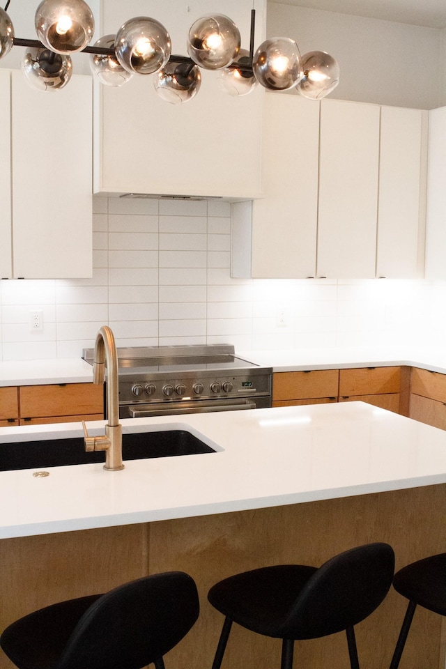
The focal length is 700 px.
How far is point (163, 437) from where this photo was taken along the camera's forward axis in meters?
2.57

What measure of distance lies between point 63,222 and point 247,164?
3.65 feet

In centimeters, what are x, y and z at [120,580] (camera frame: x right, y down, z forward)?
(-29, 71, 202)

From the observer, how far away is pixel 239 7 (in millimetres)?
3961

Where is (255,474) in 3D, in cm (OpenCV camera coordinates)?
(9, 41, 203)

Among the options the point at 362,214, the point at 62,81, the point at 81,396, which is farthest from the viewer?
the point at 362,214

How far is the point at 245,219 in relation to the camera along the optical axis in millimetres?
4352

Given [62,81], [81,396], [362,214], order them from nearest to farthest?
[62,81] → [81,396] → [362,214]

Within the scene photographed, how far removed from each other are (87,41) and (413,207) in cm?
337

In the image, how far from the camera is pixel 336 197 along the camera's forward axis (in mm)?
4438

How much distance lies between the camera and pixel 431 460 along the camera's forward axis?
7.20 ft

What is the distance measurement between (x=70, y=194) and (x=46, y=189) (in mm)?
133

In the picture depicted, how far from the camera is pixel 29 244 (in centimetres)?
380

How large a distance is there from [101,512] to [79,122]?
2.74 m

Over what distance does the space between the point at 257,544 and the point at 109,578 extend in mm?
474

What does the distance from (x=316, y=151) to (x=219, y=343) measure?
1369mm

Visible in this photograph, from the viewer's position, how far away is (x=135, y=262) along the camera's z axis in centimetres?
438

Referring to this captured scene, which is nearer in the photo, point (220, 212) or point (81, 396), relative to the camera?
point (81, 396)

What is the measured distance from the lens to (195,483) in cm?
192

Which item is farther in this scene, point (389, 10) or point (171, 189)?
point (389, 10)

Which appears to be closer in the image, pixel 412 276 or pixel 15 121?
pixel 15 121

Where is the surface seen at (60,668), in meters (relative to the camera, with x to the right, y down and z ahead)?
(-0.35, 0.72, 1.50)

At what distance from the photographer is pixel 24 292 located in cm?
413
